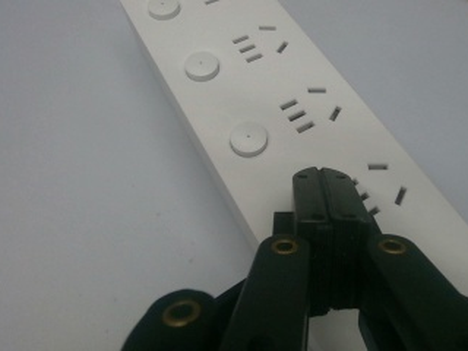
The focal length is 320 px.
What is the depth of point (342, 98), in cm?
13.6
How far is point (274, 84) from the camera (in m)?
0.14
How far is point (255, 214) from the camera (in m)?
0.10
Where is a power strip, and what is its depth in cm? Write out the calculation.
Position in the image: (274, 113)
Edge pixels: (229, 202), (356, 95)
Size in pixels = sqrt((356 - 229)**2 + (202 - 95)**2) = 166 px
Real size ~ 7.1 cm
Distance = focal length * real size / size in pixels = 320 * 7.1 / 166 = 13.7 cm
